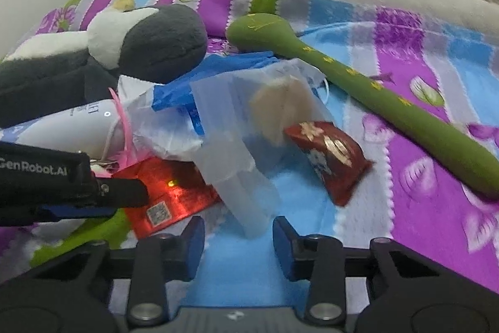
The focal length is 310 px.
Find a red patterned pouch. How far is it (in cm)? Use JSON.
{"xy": [331, 151], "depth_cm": 19.8}
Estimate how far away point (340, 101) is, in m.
0.300
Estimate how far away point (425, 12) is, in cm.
39.6
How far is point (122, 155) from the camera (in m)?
0.243
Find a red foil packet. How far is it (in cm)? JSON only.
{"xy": [171, 196], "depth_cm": 21.0}
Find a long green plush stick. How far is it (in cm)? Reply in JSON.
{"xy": [368, 93], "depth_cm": 27.6}
